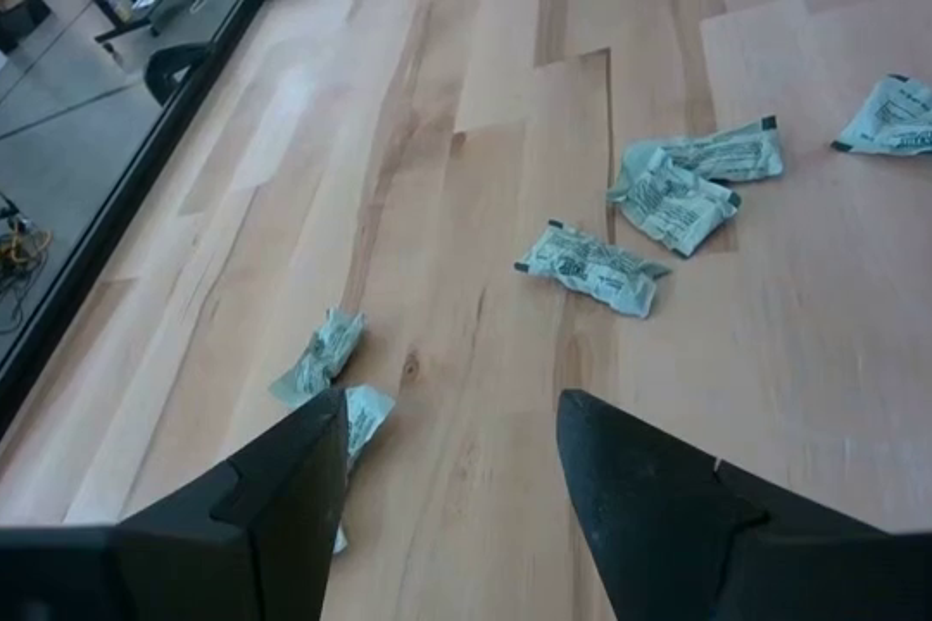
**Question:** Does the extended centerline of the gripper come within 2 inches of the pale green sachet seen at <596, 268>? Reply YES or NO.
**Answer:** NO

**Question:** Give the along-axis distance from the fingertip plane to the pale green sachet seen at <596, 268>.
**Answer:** about 4.5 inches

